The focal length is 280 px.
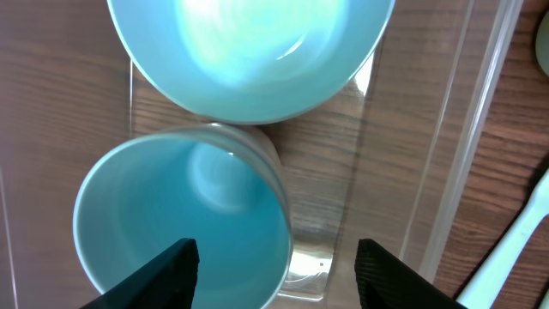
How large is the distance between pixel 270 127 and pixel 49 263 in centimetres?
22.8

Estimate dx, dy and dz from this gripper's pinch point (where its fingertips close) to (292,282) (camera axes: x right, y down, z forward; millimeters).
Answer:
(16, 66, 120)

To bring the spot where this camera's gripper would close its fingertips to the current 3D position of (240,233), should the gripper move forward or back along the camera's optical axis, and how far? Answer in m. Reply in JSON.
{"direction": "forward", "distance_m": 0.058}

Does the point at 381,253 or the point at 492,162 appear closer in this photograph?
the point at 381,253

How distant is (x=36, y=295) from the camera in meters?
0.25

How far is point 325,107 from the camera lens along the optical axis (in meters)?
0.18

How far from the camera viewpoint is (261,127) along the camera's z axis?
0.628ft

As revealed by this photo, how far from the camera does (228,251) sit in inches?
5.57

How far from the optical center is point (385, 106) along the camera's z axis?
178 millimetres

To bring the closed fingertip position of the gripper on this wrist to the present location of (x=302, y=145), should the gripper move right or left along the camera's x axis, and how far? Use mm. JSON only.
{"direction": "right", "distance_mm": 21}

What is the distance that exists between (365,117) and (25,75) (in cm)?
24.5

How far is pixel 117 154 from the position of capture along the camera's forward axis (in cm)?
9.7

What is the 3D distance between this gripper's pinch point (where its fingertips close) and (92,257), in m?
0.07

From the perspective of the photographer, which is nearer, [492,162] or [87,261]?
[87,261]

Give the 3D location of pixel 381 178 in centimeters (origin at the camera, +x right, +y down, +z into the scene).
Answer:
(7.4, 1.7, 18.9)

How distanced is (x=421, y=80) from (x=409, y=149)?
44 mm

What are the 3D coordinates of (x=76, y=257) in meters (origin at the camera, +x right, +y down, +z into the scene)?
(-0.165, 0.088, 0.233)

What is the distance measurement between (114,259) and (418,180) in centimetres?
18.0

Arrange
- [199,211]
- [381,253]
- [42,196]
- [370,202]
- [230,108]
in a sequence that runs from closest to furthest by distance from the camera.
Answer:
[381,253], [230,108], [199,211], [370,202], [42,196]

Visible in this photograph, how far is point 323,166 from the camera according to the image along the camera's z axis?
7.54 inches

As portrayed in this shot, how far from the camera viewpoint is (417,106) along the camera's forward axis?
0.18 meters

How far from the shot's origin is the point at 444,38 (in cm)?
16.6

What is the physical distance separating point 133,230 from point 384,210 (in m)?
0.16

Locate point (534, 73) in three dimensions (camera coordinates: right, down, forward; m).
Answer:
(0.157, -0.047, 0.164)

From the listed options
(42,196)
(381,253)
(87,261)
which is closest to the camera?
(381,253)

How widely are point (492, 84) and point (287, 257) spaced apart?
0.17 meters

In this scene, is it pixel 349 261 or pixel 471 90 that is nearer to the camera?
pixel 471 90
